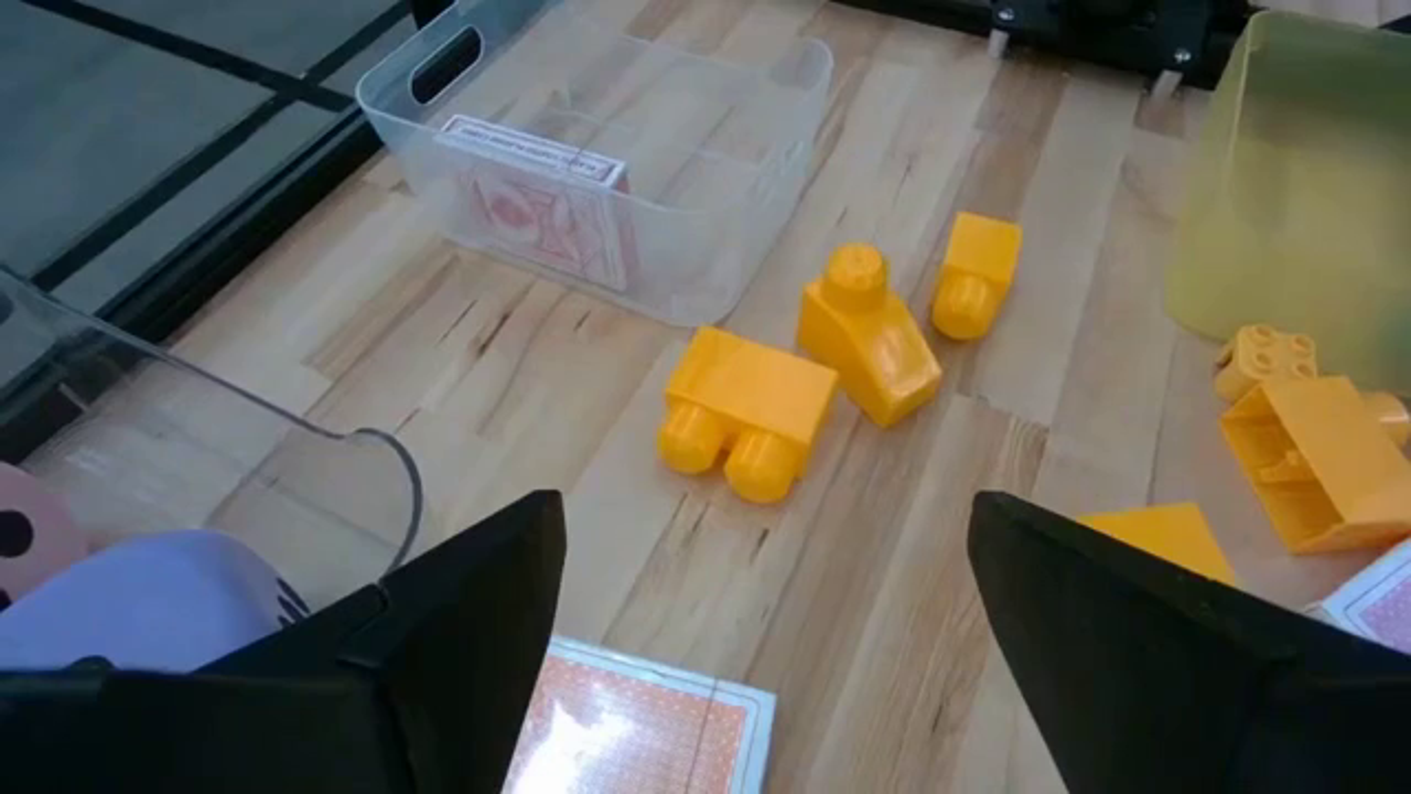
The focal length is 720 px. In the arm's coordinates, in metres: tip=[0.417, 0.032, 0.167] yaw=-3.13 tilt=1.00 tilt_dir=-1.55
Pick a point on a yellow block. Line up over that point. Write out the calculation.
Yellow block: pixel (860, 334)
Spot straight below the gripper: (751, 748)
Error right in the picture ≈ 0.051 m
Error up in the picture ≈ 0.154 m
Picture right, in the arm's axes = (cos(yaw), sin(yaw)) = (cos(-3.13), sin(-3.13)) = (-1.000, -0.012)
Picture up, in the arm's axes = (-sin(yaw), cos(yaw)) = (0.012, -1.000)
Move = error right × picture right + error up × picture up = 0.051 × (-1.000, -0.012) + 0.154 × (0.012, -1.000) = (-0.049, -0.155) m
New position = tip + move = (0.417, 0.032) + (-0.049, -0.155) = (0.368, -0.123) m
Distance to move = √((-0.049)² + (-0.155)²) = 0.163 m
Lined up to begin with (within 0.02 m)? 0.163 ≥ 0.02, so no
